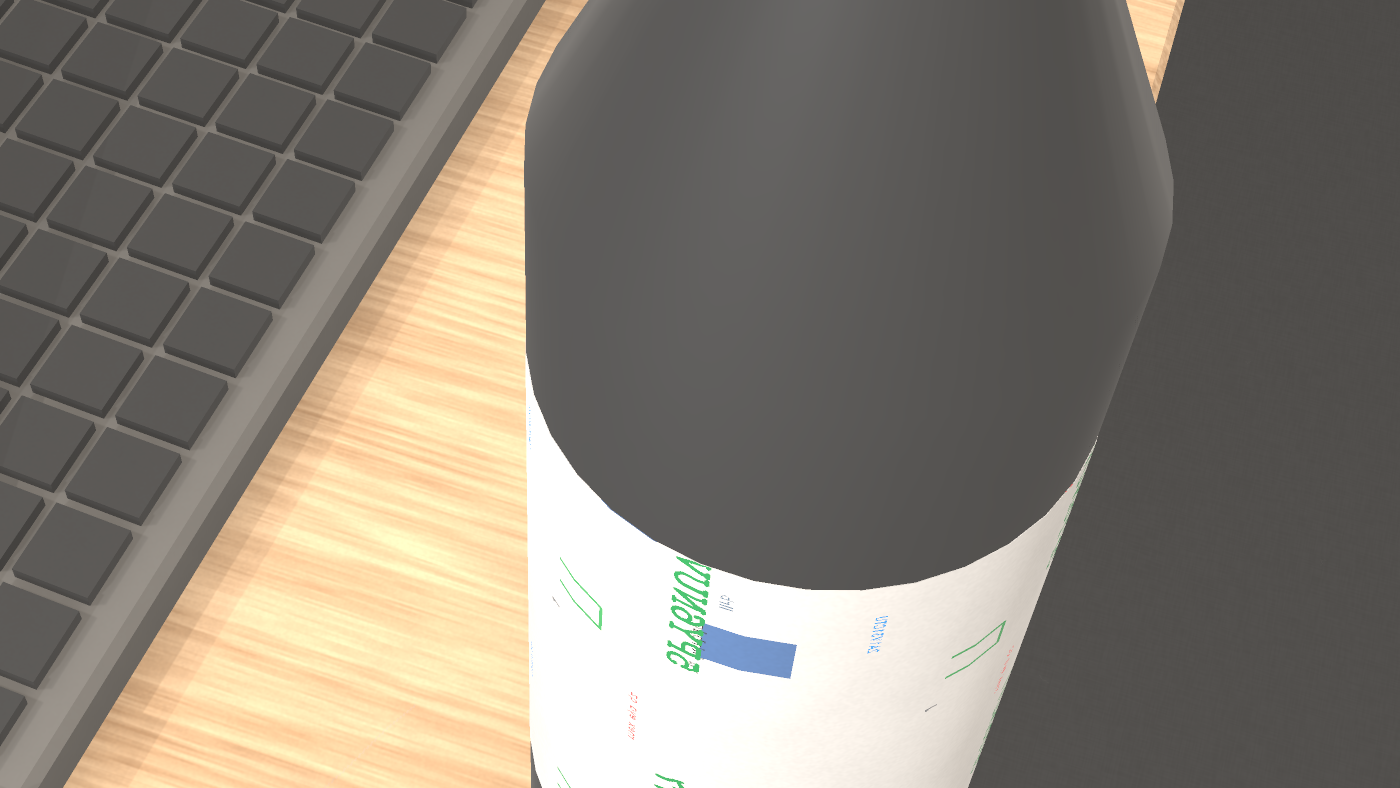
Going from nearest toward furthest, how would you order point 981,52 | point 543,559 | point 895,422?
point 981,52
point 895,422
point 543,559

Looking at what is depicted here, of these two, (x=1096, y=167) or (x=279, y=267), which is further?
(x=279, y=267)

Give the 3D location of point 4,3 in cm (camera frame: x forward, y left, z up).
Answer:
(49.2, 15.7, 8.8)

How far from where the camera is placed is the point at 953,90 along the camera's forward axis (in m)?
0.214

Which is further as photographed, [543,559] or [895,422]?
[543,559]

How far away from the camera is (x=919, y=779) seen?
0.319 m

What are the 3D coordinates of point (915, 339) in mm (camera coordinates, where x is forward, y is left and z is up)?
(228, -23, 6)

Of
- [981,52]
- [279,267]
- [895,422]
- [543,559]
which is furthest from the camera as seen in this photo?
[279,267]

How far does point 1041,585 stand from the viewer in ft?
0.994

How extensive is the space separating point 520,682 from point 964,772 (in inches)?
4.37

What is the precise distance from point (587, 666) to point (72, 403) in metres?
0.171

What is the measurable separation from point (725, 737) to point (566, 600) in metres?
0.029

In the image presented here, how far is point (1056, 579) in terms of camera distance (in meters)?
1.230

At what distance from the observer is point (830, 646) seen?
0.898 feet

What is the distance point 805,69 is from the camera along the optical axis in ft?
0.700

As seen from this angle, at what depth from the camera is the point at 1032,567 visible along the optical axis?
0.283 m

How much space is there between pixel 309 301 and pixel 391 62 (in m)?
0.067

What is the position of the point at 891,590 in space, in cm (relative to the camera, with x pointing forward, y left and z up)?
(26.4, -2.3, -2.4)

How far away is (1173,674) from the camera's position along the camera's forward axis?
47.22 inches

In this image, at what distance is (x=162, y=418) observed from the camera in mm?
430

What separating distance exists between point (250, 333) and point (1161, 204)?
0.797ft

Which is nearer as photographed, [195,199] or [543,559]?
[543,559]

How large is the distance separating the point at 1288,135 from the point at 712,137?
1.283m
